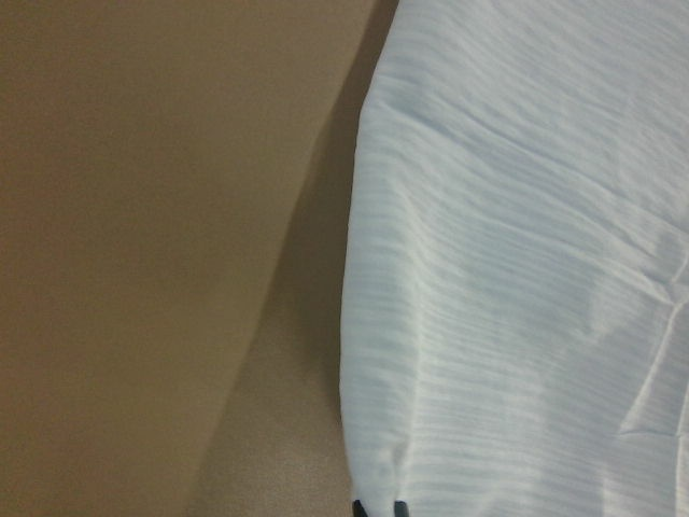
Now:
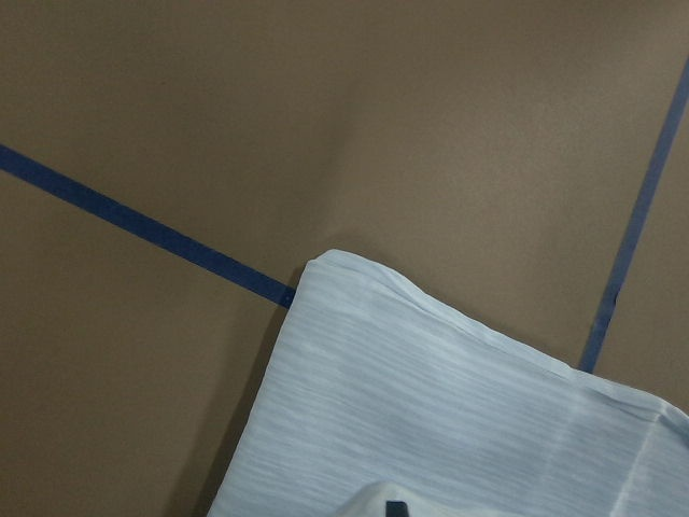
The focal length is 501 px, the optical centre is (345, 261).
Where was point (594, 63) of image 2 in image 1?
out of view
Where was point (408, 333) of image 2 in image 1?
out of view
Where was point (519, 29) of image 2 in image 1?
out of view
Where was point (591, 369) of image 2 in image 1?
out of view
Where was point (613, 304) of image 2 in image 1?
out of view
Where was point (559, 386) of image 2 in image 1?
out of view
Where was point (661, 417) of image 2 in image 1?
out of view
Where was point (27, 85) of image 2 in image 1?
out of view
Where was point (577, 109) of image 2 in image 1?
out of view
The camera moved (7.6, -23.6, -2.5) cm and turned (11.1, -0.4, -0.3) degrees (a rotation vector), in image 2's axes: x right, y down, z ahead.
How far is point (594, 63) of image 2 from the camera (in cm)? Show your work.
In image 1: out of view, so can't triangulate
Depth ~ 28.5 cm
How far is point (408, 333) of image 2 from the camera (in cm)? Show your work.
In image 1: out of view, so can't triangulate
Depth ~ 24.3 cm
